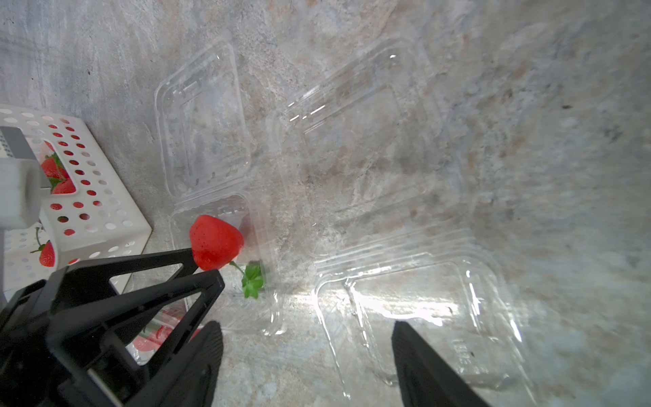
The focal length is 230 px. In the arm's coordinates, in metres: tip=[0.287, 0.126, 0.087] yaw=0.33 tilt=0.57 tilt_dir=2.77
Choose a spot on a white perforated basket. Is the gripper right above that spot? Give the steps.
White perforated basket: pixel (105, 212)
Going straight down, the gripper lands at: (360, 267)
Offset right in the image ~ -0.265 m
Offset up in the image ~ 0.024 m
Image right, in the arm's axes = (cos(yaw), sin(yaw)) = (cos(0.33), sin(0.33)) = (0.946, 0.324)
Image up, in the arm's axes = (-sin(yaw), cos(yaw)) = (-0.324, 0.946)
Move = offset right * image right + offset up * image up = -0.265 * (0.946, 0.324) + 0.024 * (-0.324, 0.946) = (-0.258, -0.063) m
Target = tip + move = (0.287, 0.126) + (-0.258, -0.063) = (0.029, 0.063) m
Length of the move = sqrt((-0.258)**2 + (-0.063)**2) = 0.266 m
Lined up (within 0.02 m)? 0.266 >= 0.02, so no
